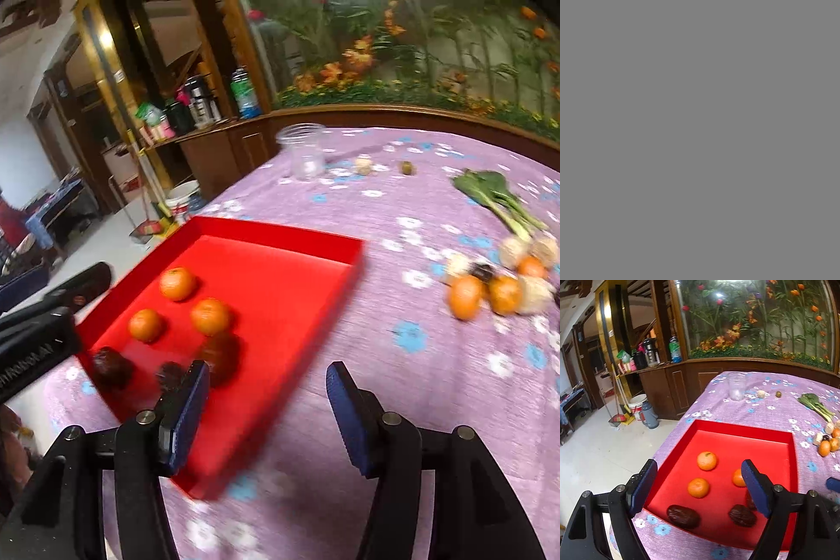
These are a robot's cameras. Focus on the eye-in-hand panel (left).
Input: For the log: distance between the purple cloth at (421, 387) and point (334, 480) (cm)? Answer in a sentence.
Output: In the real scene, the purple cloth at (421, 387) and point (334, 480) are separated by 8.5 centimeters, point to point.
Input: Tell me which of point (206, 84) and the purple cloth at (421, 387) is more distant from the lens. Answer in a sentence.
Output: Measured from the camera, the farther of point (206, 84) and the purple cloth at (421, 387) is point (206, 84).
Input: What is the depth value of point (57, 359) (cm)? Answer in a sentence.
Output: Looking through the camera, point (57, 359) is about 7.4 centimeters away.
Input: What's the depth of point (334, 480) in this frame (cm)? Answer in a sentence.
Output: Along the camera's viewing axis, point (334, 480) is 12.2 centimeters out.
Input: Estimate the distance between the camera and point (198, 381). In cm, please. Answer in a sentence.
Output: The range from the camera to point (198, 381) is 9.3 centimeters.
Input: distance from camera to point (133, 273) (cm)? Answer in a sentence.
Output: In this image, the depth of point (133, 273) is roughly 28.2 centimeters.
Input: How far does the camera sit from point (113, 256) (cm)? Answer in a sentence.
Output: From the look of it, point (113, 256) is 212.0 centimeters from the camera.
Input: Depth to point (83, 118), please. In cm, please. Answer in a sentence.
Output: The depth of point (83, 118) is 227.5 centimeters.
